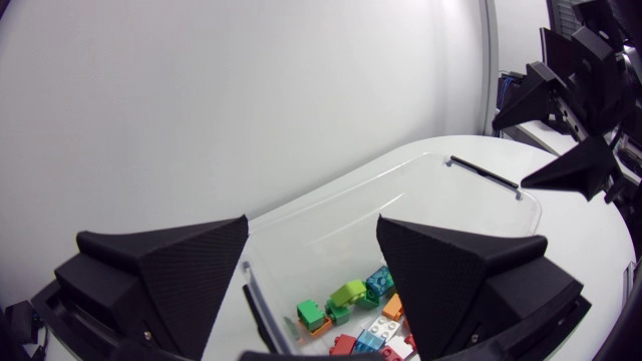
**Question:** Which of the spot at 310,250 and the container at pixel 422,206 is at the greater distance from the camera? Answer in JSON.
**Answer:** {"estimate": "container at pixel 422,206"}

**Question:** Tell me the distance between the camera and the bricks at pixel 347,298. Give it in centimeters. Round it. Answer in JSON.
**Answer:** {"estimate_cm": 23}

**Question:** camera to the spot at 462,150 distance pls
Give it in centimeters. Round it. Answer in JSON.
**Answer:** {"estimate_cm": 64}

**Question:** Is the spot at 358,255 at less than 66 centimeters from the camera? Answer in JSON.
**Answer:** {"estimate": true}

**Question:** Calculate the distance from the spot at 418,207 to the bricks at pixel 347,298. Give it in centimeters. Round it. Answer in JSON.
**Answer:** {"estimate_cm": 17}

